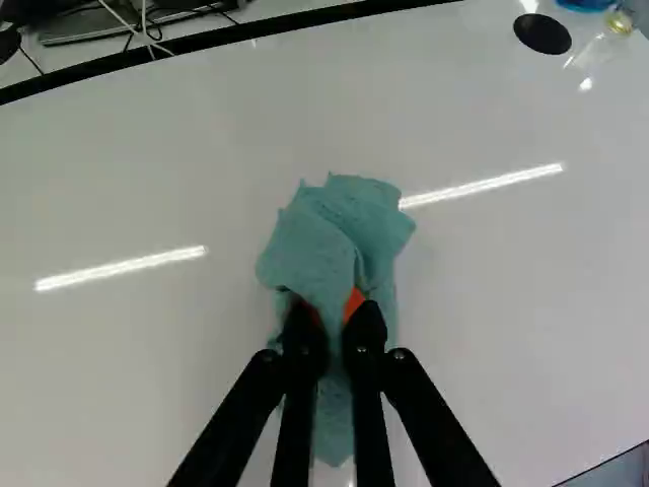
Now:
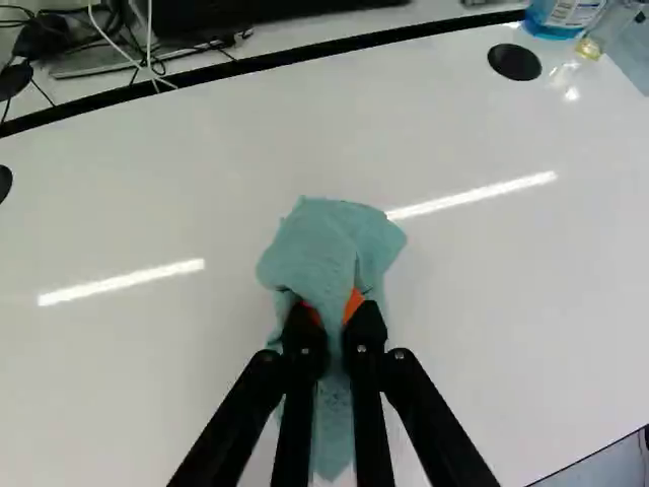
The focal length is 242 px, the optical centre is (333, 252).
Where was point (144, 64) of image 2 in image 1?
[139, 28]
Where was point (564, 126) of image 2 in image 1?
[595, 107]
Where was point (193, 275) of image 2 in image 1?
[192, 264]
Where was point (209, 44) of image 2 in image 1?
[210, 6]
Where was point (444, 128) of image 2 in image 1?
[467, 104]
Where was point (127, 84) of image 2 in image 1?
[120, 51]
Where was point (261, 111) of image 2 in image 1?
[265, 81]
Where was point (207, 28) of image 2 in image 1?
out of view
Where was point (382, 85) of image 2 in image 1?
[399, 55]
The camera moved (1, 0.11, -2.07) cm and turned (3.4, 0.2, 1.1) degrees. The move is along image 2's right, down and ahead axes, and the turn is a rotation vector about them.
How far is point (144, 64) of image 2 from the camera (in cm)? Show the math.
Match in image 1: (139, 28)
Lens distortion: too large to triangulate
Depth ≈ 37.8 cm
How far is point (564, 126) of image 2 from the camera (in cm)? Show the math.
Match in image 1: (595, 107)
Lens distortion: too large to triangulate
Depth ≈ 34.9 cm
